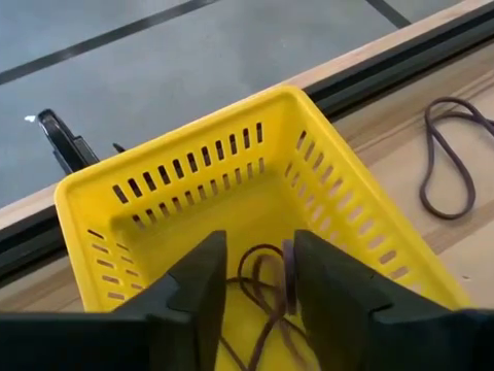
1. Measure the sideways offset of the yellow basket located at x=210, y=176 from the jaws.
For the yellow basket located at x=210, y=176: 2.2cm left.
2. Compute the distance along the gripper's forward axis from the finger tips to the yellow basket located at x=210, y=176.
Approximately 6.3cm.
